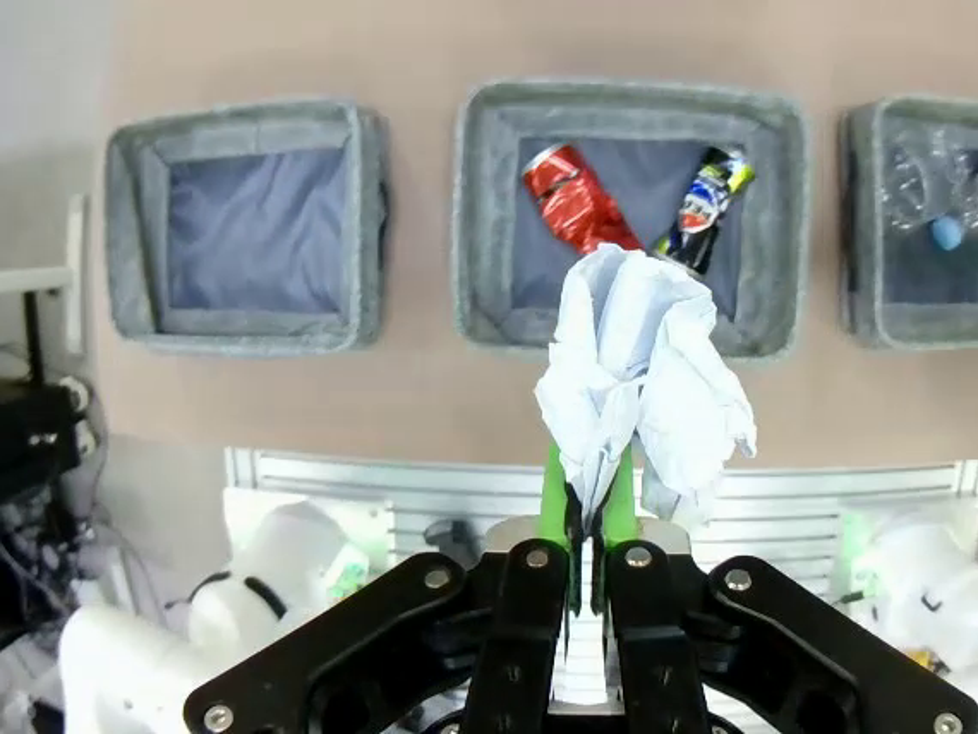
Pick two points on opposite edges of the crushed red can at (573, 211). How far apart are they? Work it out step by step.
True size ~ 5.6 cm
Edge pixels: (549, 229), (602, 191)
Size in pixels = sqrt((602 - 549)**2 + (229 - 191)**2) = 65 px
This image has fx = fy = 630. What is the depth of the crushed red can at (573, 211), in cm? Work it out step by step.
Depth = focal length * true size / size in pixels = 630 * 5.6 / 65 = 54.3 cm
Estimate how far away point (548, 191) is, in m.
0.518
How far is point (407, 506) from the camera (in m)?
0.759
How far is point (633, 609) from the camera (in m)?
0.099
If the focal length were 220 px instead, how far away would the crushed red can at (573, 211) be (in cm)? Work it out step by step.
Depth = focal length * true size / size in pixels = 220 * 5.6 / 65 = 19.0 cm
